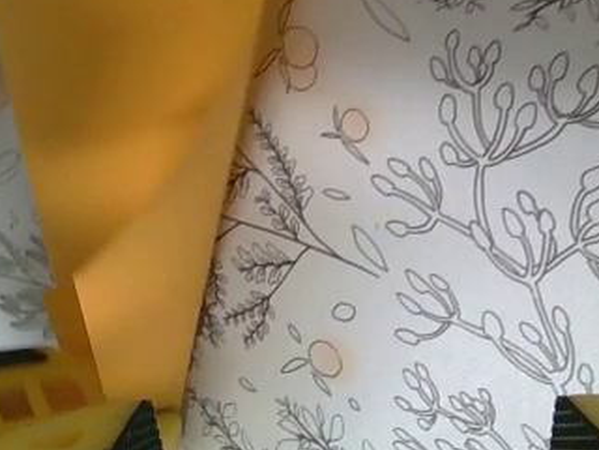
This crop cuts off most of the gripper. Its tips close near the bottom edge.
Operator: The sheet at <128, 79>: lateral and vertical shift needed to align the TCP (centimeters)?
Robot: Left 5.1 cm and up 1.6 cm
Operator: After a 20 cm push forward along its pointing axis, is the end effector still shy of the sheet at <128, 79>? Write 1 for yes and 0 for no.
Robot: 0
